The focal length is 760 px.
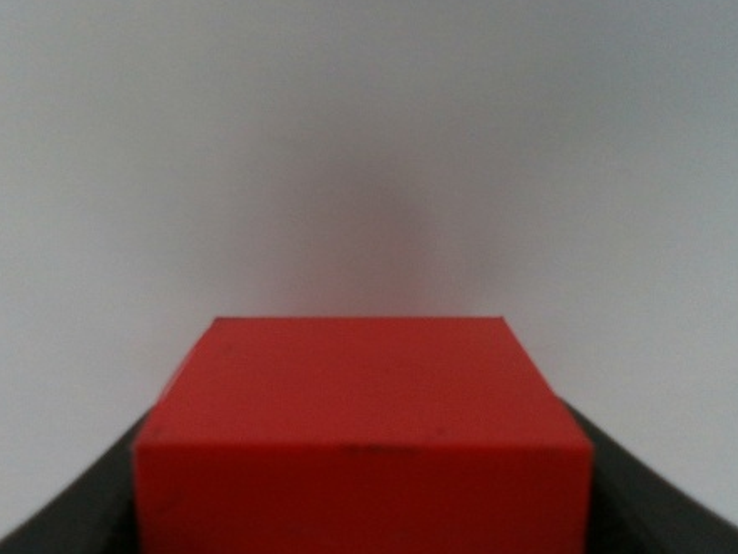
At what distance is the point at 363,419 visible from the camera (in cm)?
9.5

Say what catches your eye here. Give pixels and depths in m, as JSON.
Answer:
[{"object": "red cube", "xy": [362, 459], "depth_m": 0.089}]

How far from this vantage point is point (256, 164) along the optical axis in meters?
0.15

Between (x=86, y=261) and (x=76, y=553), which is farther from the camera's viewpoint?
(x=86, y=261)

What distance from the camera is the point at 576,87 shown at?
147 mm

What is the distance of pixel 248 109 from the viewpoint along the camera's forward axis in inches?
5.81

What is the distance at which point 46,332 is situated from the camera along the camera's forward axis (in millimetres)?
158

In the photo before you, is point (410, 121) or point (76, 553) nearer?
point (76, 553)

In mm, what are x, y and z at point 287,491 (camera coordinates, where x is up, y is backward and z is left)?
(-25, -89, 10)

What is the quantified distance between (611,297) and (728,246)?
2.4 cm

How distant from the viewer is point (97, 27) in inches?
5.57

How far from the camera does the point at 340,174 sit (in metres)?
0.15

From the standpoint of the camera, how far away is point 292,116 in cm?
14.8

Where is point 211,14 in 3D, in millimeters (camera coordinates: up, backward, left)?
(50, -142, 30)

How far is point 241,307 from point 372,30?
61 mm

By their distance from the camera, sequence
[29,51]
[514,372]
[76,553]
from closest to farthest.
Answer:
[76,553] → [514,372] → [29,51]

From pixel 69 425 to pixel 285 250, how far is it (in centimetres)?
6.2
